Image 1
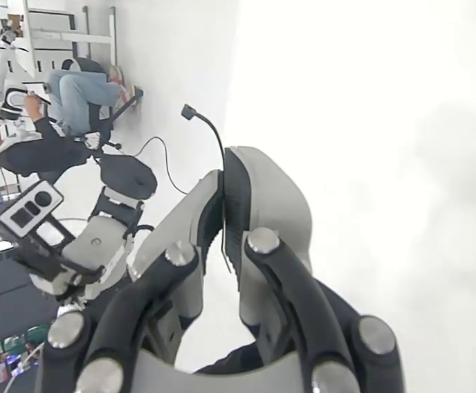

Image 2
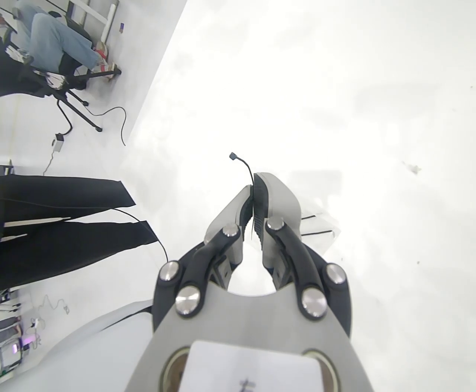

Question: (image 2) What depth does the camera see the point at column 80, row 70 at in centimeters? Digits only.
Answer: 166.2

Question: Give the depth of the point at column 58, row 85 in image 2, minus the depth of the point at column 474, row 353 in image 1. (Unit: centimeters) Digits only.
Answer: 100.0

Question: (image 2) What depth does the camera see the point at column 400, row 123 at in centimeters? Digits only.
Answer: 19.4

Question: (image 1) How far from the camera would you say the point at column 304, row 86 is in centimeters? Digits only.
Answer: 38.2

